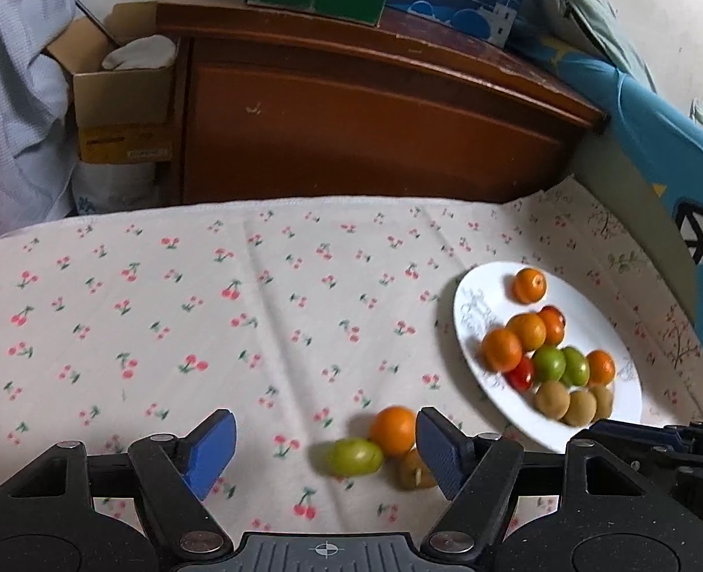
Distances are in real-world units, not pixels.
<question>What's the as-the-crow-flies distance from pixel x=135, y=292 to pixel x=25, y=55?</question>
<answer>0.333 m</answer>
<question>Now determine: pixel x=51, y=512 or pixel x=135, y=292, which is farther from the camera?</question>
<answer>pixel x=135, y=292</answer>
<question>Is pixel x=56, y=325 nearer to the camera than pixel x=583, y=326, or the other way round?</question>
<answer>pixel x=56, y=325</answer>
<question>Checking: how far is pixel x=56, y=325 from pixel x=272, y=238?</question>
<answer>0.182 m</answer>
